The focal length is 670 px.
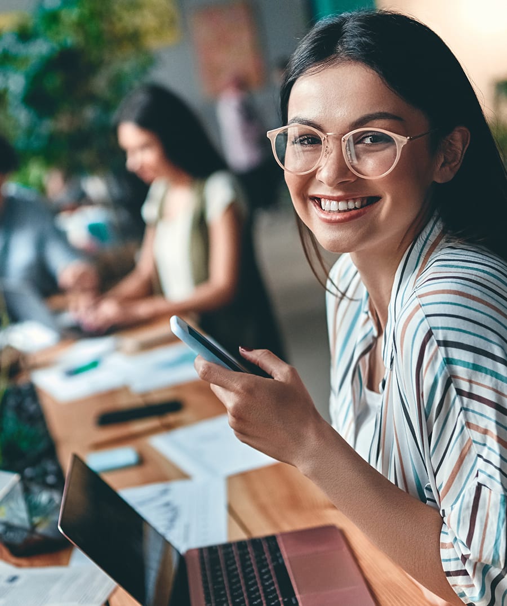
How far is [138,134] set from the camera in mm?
2389

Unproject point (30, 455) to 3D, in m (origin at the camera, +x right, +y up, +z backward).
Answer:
(-0.45, -0.31, -1.37)

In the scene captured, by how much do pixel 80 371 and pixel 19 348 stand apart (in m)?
0.39

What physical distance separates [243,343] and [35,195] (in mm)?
1579

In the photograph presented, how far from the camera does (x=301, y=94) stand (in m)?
0.90

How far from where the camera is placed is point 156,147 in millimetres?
2398

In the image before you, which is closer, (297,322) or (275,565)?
(275,565)

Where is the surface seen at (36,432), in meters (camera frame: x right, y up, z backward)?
(-0.45, -0.27, -1.40)

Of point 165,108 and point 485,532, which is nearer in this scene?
point 485,532

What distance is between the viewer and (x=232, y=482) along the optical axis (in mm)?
1358

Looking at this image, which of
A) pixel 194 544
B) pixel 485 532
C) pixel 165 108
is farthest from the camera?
pixel 165 108

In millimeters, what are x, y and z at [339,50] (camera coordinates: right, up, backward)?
(113, 331, -877)

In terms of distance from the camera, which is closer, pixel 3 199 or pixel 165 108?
pixel 165 108

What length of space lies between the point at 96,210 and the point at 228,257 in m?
1.98

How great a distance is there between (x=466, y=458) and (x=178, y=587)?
50cm

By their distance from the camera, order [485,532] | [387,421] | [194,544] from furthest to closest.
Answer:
1. [194,544]
2. [387,421]
3. [485,532]

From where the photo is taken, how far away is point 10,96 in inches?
132

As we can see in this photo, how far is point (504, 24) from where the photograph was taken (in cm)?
328

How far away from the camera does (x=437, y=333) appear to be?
0.76 metres

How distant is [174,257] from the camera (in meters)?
2.60

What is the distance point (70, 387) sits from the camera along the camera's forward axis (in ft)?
6.69

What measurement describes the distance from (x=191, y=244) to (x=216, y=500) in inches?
54.5

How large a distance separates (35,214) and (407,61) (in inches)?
94.4
